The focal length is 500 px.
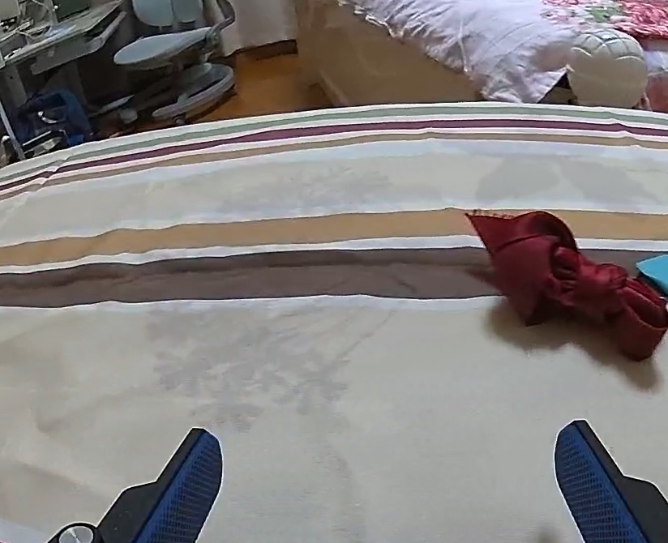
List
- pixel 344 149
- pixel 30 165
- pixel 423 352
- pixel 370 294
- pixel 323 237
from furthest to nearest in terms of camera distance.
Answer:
pixel 30 165 → pixel 344 149 → pixel 323 237 → pixel 370 294 → pixel 423 352

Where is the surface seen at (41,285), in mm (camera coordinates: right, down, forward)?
(-164, 5, 244)

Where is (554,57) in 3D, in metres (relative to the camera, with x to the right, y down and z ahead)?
(0.244, -0.250, 0.492)

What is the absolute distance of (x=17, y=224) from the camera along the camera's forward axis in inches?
12.16

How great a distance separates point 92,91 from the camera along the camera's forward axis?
2373 millimetres

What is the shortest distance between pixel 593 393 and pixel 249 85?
2419 mm

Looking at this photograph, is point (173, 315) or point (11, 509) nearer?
point (11, 509)

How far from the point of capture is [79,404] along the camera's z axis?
0.582ft

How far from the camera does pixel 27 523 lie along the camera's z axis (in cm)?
13.7

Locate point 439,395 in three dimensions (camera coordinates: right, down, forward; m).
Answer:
(0.034, 0.041, 0.156)

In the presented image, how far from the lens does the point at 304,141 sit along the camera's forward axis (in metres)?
0.32

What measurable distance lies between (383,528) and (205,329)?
4.31 inches

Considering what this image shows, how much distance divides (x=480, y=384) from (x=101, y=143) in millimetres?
376

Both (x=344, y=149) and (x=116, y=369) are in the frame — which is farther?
(x=344, y=149)

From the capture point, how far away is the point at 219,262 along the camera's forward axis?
0.758 ft

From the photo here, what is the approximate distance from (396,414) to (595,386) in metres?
0.07

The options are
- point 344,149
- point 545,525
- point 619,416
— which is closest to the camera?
point 545,525

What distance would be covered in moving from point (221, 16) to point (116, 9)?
52.0 centimetres

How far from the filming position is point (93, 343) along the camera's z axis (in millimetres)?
203

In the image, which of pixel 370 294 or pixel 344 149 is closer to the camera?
pixel 370 294

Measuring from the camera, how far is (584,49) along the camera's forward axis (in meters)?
0.44

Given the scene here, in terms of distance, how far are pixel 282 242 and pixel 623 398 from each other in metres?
0.16

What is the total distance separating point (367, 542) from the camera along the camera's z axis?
12.3 centimetres
